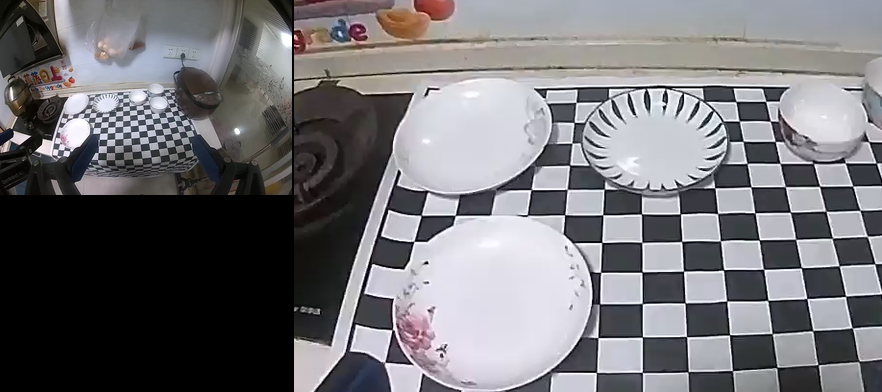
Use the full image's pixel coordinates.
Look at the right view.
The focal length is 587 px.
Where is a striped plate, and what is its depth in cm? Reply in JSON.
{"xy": [654, 141], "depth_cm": 75.7}
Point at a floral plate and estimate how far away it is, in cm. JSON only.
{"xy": [493, 305], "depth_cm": 60.1}
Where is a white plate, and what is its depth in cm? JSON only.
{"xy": [471, 136], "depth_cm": 77.0}
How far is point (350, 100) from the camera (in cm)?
75.0
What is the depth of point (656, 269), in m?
0.63
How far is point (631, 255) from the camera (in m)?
0.64
